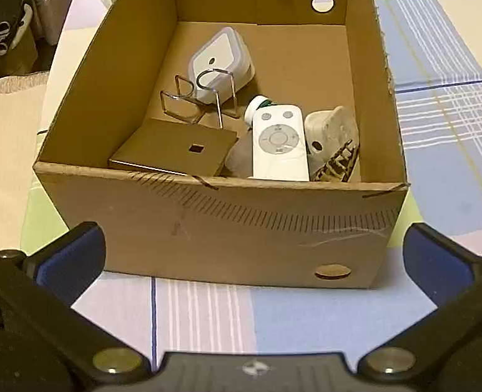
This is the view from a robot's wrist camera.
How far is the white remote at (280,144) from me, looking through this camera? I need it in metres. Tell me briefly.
The white remote at (280,144) lies at roughly 0.360 m from the camera.

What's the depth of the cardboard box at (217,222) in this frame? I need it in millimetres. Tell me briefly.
The camera is separated from the cardboard box at (217,222) by 273 mm.

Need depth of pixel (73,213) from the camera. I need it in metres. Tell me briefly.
From the viewpoint of this photo, pixel (73,213) is 0.288 m away.

